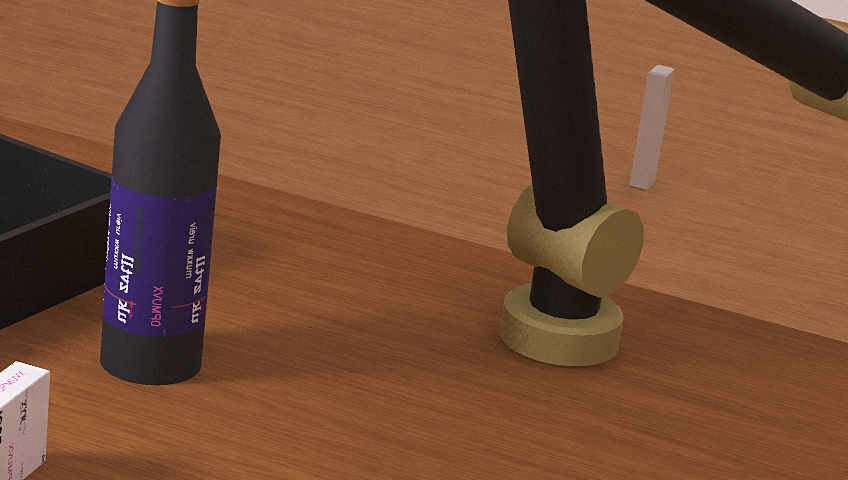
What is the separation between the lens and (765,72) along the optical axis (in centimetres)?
531.2

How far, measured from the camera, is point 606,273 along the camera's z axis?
163.5 cm

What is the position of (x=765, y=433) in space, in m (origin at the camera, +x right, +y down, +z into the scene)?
(0.259, 0.147, 1.588)

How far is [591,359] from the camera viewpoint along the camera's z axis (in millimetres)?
1651

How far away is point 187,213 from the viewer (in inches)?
58.91

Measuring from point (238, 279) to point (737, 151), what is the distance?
3.12 m

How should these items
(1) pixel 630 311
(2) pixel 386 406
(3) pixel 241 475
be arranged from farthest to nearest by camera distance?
1. (1) pixel 630 311
2. (2) pixel 386 406
3. (3) pixel 241 475

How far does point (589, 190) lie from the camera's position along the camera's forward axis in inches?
63.05

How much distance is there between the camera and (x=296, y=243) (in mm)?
1819

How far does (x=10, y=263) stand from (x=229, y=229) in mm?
286

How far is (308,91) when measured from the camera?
4759 millimetres

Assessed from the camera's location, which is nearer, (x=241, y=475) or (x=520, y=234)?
(x=241, y=475)

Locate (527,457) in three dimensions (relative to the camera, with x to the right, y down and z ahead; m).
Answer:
(0.075, 0.157, 1.508)

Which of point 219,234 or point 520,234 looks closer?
point 520,234

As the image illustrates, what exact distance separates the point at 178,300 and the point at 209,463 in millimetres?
137

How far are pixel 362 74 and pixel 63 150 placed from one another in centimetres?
298.1

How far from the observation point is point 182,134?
1474 millimetres

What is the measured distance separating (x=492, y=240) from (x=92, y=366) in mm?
2540

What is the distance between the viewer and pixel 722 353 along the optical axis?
171.2 cm

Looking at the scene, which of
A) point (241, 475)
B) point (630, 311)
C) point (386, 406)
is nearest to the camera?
point (241, 475)

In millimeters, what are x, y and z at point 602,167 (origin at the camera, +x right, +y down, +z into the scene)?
(137, -56, 1607)

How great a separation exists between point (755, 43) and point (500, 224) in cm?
250.6
